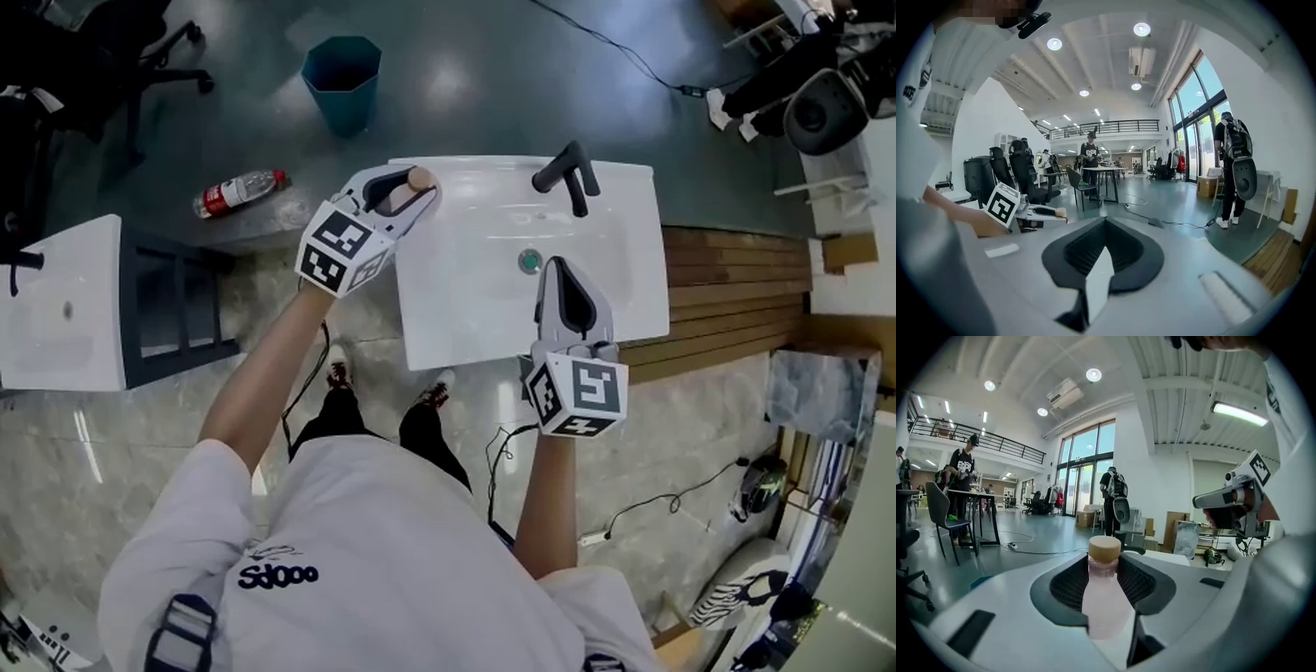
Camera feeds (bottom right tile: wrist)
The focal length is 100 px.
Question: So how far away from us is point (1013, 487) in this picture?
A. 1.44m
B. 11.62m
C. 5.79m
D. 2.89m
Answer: C. 5.79m

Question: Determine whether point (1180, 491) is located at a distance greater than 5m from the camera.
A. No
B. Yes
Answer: A. No

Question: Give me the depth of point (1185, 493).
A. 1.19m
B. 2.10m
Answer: B. 2.10m

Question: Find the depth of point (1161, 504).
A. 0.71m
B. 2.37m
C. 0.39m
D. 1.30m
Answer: B. 2.37m

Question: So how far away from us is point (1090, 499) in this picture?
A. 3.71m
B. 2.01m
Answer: A. 3.71m

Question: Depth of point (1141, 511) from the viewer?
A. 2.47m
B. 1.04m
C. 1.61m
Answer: A. 2.47m

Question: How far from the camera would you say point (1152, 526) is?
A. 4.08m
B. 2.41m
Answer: B. 2.41m

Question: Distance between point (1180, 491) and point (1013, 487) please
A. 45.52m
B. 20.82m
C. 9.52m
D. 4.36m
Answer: C. 9.52m

